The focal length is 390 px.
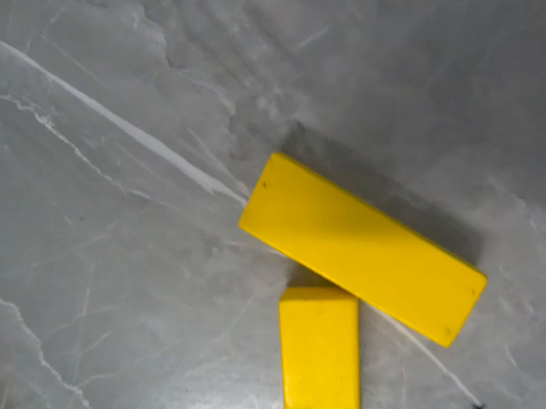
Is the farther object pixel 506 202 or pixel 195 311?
pixel 195 311

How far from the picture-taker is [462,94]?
14.6 centimetres

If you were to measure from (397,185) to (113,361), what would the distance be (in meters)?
0.141

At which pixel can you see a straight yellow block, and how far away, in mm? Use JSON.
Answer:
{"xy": [320, 356], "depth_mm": 147}

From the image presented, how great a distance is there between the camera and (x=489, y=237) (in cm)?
14.7

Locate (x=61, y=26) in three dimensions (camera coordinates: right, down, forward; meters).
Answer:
(-0.083, -0.067, 0.174)

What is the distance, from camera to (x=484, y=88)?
0.144 meters

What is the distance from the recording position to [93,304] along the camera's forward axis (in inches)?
7.10

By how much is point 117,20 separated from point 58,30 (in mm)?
25

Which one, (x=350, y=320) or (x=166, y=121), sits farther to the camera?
(x=166, y=121)

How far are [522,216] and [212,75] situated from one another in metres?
0.135

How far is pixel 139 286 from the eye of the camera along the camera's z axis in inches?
6.93

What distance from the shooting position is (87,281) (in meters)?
0.180

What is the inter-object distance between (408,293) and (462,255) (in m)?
0.029

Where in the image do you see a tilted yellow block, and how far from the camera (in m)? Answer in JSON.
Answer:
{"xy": [361, 247], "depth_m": 0.143}

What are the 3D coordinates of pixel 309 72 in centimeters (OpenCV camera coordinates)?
(1.6, -4.9, 15.6)

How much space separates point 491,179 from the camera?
5.73 inches

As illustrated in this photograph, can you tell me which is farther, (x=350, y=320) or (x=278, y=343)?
(x=278, y=343)

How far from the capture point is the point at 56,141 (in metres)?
0.178
